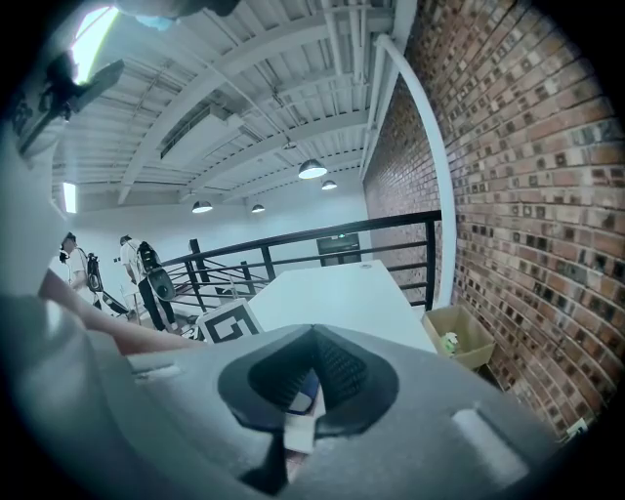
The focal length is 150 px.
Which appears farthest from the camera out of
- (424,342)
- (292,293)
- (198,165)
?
(198,165)

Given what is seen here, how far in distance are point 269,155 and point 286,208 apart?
9.307 feet

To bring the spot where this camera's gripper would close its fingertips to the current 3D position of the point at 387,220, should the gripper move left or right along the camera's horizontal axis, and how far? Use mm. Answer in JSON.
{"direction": "right", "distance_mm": 551}

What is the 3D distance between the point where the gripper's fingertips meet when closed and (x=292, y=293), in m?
0.54

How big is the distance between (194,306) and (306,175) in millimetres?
3052

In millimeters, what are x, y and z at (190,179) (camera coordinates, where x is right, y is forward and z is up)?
(-3454, 3192, 2086)

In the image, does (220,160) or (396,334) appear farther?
(220,160)

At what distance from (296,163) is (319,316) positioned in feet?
16.47

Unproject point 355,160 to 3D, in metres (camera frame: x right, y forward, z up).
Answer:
(1.339, 4.135, 2.932)

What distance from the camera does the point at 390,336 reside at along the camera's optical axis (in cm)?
28.3

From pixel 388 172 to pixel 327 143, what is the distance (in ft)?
6.66

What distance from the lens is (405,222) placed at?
981 millimetres

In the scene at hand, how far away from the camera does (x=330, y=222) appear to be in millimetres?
5969

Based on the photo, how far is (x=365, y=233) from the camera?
6.47 m

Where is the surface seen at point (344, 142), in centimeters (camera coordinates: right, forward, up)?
(81.6, 335.6, 296.7)

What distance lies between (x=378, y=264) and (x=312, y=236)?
1.953 feet

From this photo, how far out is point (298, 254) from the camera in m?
6.56

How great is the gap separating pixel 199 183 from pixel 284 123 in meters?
2.76

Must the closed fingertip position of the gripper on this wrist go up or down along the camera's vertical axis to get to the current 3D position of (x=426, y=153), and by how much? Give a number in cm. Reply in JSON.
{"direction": "up", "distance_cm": 94.8}

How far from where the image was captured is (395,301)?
15.82 inches

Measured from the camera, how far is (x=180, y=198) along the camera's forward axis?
11.421 feet

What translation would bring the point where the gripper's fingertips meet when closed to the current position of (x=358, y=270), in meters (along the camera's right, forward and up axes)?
(0.232, 0.606, -0.036)

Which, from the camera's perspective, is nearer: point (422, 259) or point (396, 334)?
point (396, 334)

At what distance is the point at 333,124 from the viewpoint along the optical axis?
2242mm

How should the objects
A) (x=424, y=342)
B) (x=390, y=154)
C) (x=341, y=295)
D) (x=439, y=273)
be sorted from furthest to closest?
(x=390, y=154)
(x=439, y=273)
(x=341, y=295)
(x=424, y=342)

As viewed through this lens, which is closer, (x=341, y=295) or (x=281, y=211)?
(x=341, y=295)

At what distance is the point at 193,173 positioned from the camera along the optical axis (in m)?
2.96
